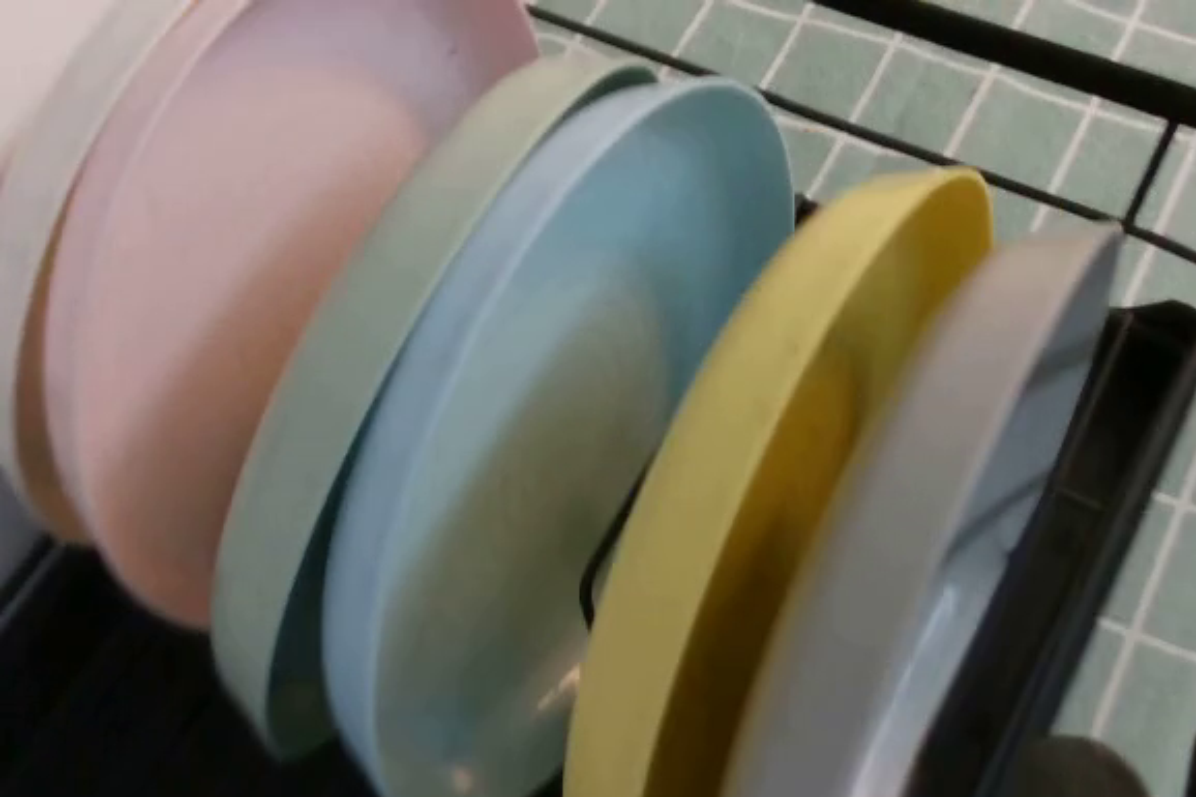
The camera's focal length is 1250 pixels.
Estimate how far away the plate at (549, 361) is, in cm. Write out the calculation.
Actual size ≈ 16.5 cm
Opposite edges: (379, 792), (685, 83)
Size in pixels = √((685 - 379)² + (792 - 83)²) = 772 px
Depth = focal length · actual size / size in pixels = 1250 · 16.5 / 772 = 26.7 cm
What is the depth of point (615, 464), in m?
0.343
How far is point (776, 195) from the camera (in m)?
0.328
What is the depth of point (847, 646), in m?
0.215
